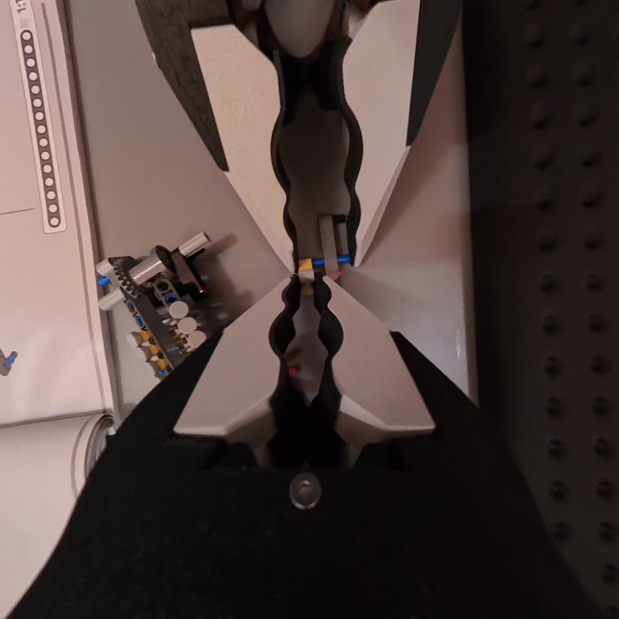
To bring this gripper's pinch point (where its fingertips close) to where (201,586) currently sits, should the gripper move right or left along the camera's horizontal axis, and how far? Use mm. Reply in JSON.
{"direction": "left", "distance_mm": 16}

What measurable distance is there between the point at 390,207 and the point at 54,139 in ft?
0.68

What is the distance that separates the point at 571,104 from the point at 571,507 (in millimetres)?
209

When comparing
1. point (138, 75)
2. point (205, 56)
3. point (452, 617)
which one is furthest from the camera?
point (138, 75)

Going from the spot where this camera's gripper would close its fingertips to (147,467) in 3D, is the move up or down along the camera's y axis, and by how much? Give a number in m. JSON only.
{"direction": "down", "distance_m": 0.049}

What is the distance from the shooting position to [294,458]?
0.15m

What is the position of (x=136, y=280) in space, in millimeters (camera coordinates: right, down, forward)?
(-89, -15, 134)

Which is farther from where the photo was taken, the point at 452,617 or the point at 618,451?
the point at 618,451

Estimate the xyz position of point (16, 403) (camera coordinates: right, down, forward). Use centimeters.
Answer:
(-17.3, 5.6, 15.4)

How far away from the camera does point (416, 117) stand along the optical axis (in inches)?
3.90

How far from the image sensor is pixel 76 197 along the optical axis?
15.5 centimetres

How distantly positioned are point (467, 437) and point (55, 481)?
18.9 centimetres

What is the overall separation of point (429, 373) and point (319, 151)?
143 millimetres

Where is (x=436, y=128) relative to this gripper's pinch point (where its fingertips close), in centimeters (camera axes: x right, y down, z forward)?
(7.6, -9.5, 0.4)

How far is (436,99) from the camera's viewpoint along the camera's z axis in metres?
0.16

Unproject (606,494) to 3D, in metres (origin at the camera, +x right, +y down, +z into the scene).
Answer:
(0.153, 0.095, 0.134)

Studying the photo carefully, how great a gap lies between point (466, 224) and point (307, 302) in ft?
0.35

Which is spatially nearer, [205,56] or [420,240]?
[205,56]

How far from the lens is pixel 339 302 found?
111 mm

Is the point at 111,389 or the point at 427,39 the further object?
the point at 111,389

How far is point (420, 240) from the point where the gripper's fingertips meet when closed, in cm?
7.2

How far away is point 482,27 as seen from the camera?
0.14 metres

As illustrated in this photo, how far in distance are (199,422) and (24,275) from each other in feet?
0.57

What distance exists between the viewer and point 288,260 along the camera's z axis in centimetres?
14.1

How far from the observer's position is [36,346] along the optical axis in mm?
154

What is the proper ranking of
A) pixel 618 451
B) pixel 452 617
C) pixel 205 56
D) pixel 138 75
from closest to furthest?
pixel 452 617 → pixel 205 56 → pixel 618 451 → pixel 138 75

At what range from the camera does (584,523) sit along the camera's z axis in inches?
5.26
